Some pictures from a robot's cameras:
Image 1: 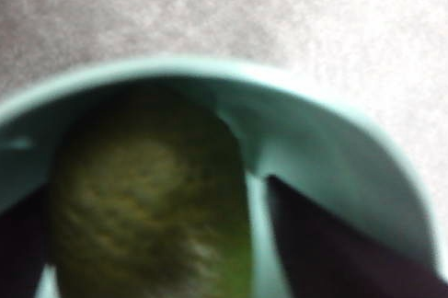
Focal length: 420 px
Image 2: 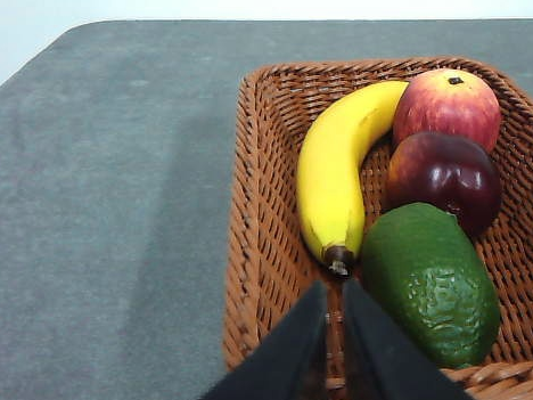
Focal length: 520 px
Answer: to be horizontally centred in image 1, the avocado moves right.
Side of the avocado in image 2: right.
